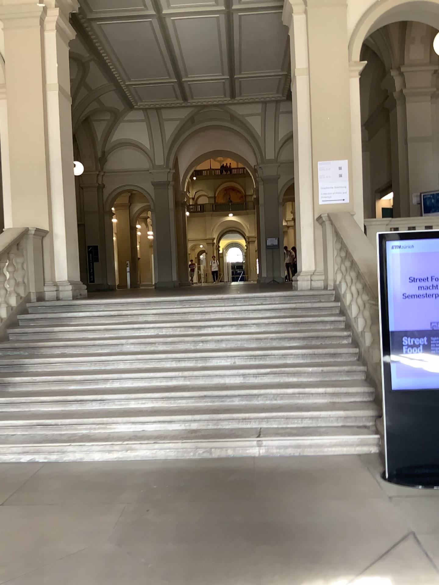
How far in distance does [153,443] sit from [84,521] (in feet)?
4.10

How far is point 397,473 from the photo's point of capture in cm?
351

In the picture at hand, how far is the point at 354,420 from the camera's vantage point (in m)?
4.39

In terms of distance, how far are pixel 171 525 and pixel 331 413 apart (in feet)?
6.45

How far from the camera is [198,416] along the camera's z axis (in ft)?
14.6

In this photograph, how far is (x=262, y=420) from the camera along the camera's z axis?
4375mm

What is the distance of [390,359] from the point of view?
12.1 feet

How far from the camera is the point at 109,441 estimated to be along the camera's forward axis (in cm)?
437

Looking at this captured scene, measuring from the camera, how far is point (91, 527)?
10.0 feet

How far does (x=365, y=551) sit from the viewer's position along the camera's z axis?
106 inches

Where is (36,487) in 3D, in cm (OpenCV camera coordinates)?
(-138, 153, 371)

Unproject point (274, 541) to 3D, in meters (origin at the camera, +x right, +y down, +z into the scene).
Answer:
(0.32, 1.47, 2.81)

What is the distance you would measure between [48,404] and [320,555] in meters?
2.97

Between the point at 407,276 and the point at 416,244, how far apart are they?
0.79 feet

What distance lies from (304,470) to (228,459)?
64 centimetres

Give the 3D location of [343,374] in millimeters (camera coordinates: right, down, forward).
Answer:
(1269, 905, 4984)

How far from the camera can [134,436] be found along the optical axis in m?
4.39
